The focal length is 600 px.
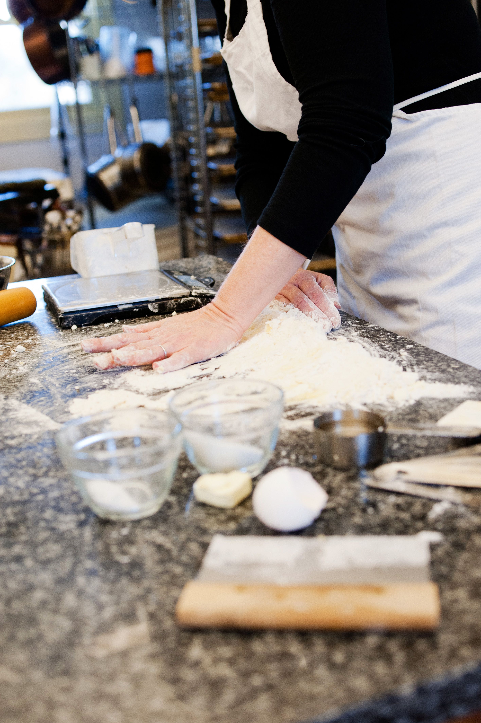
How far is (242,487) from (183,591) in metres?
0.12

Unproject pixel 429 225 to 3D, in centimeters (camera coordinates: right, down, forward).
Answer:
(32, -23, 103)

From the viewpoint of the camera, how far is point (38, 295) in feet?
4.38

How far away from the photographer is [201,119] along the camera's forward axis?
265 centimetres

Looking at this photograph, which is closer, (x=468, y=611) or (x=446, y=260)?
(x=468, y=611)

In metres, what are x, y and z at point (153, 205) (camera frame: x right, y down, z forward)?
(-0.72, -1.28, 4.93)

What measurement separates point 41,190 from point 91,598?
122 inches

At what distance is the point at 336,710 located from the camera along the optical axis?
315mm

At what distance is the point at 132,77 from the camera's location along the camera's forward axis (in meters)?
3.61

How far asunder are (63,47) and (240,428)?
3639 millimetres

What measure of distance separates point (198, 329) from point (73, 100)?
13.6 feet

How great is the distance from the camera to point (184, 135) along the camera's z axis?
3.16 metres

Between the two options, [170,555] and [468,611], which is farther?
[170,555]

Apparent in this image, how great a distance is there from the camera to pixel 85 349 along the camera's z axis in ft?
3.08

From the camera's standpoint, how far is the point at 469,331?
1016 mm

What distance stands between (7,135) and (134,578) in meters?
4.70

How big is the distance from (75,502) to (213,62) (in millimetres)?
2453

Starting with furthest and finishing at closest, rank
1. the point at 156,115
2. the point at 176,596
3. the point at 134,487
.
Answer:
the point at 156,115 > the point at 134,487 > the point at 176,596

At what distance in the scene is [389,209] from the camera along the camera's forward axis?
1062 millimetres

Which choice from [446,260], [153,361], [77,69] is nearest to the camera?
[153,361]

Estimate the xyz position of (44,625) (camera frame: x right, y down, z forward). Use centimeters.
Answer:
(-13, 17, 39)

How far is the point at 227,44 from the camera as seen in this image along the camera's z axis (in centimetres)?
113

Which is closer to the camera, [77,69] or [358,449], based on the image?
[358,449]
